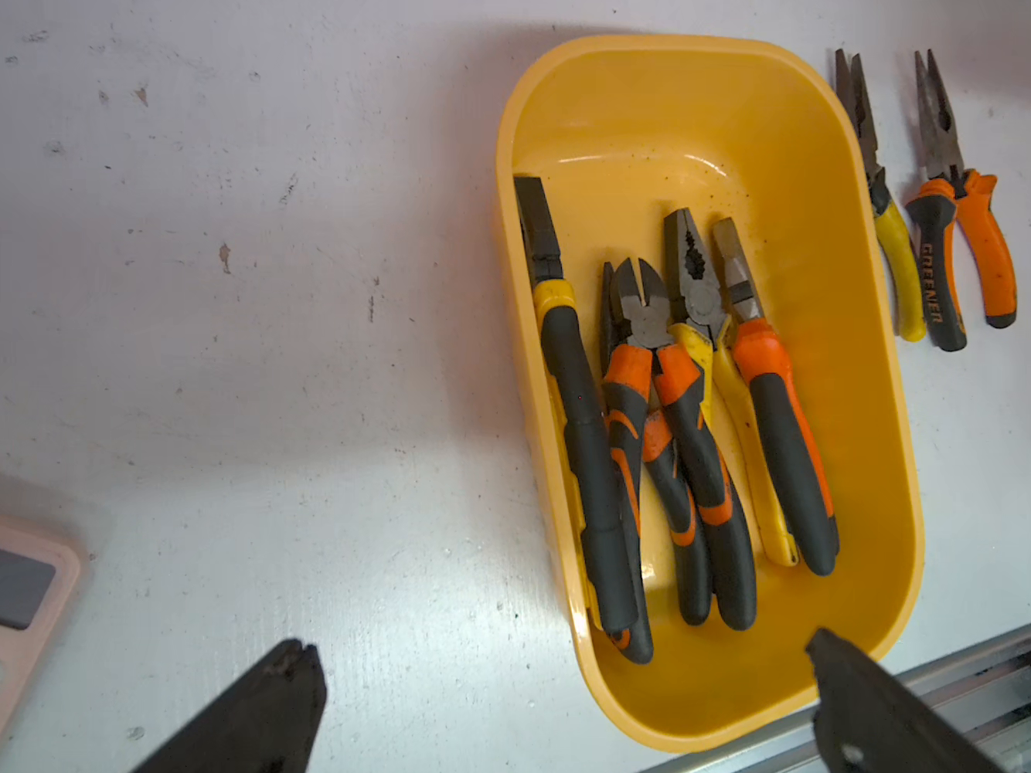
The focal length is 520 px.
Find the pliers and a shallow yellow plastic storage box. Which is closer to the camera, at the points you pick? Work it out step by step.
Pliers: at (955, 193), depth ≈ 31.7 cm
Shallow yellow plastic storage box: at (651, 125), depth ≈ 24.6 cm
Comparison: 24.6 < 31.7
Closer: shallow yellow plastic storage box
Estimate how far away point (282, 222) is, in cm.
20.9
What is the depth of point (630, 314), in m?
0.227
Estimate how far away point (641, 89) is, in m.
0.217
